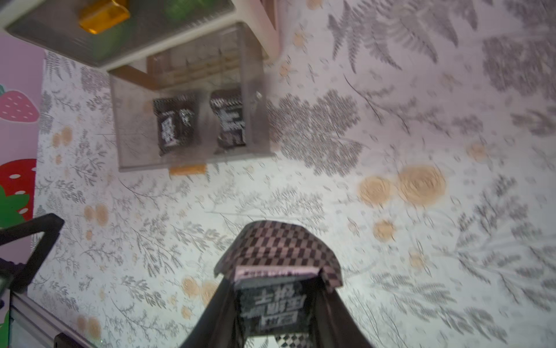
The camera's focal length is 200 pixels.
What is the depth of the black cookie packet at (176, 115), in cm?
26.9
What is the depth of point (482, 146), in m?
0.174
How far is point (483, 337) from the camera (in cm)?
17.4
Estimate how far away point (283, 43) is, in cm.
23.9
